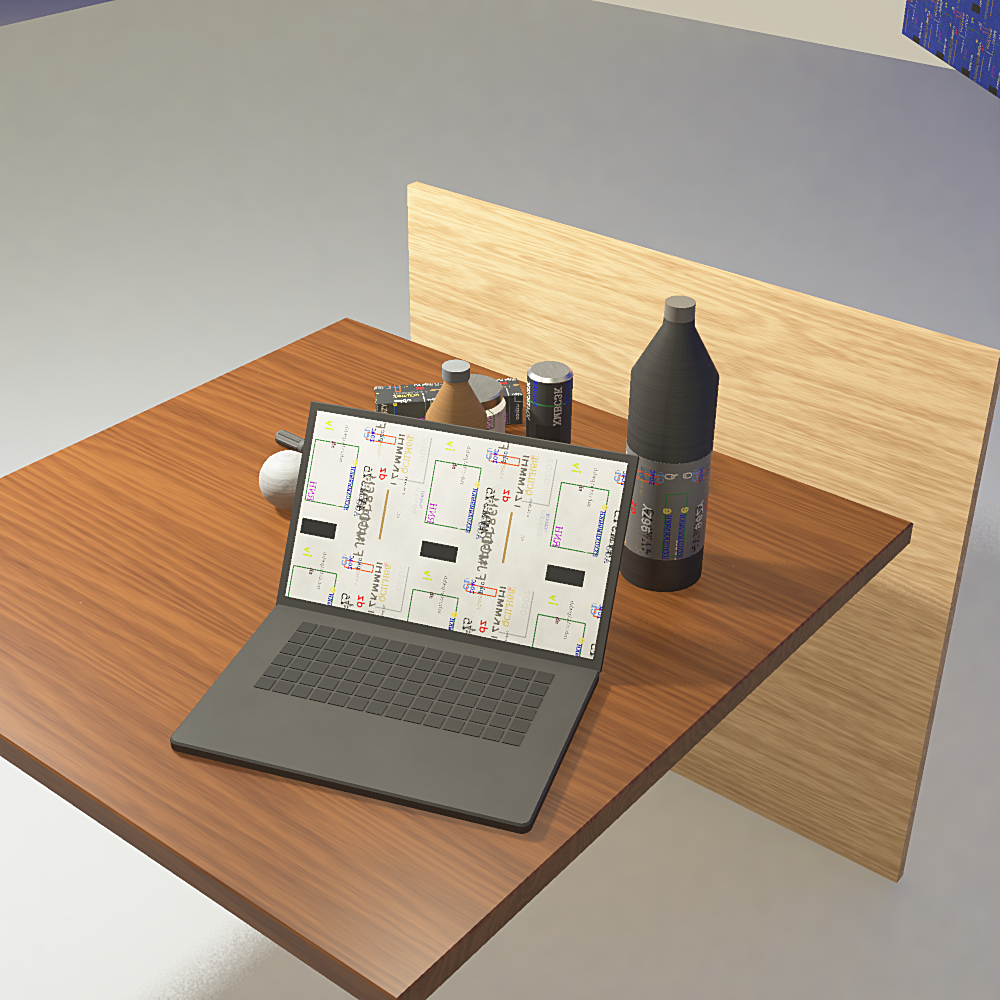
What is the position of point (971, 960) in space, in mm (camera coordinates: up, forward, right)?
(-616, 2060, 630)

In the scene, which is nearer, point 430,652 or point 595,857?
point 430,652

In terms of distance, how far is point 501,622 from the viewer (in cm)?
150.7

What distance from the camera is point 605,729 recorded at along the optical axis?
1424 mm

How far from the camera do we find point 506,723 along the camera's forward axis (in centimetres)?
141.0

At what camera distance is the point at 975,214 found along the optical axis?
446.5cm

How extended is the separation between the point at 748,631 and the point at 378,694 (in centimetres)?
38.5

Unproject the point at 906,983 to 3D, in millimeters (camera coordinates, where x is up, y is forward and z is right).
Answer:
(-635, 2025, 534)

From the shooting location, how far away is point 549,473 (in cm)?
149.9

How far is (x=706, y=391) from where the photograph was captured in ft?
4.940

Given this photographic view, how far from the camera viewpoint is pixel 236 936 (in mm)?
2085

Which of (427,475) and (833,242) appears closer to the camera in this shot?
(427,475)

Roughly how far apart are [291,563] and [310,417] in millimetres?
150

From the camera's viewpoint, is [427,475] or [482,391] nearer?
[427,475]

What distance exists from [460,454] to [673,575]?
265 millimetres

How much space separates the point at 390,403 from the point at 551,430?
0.228 meters

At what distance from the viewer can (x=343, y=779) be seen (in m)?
1.344
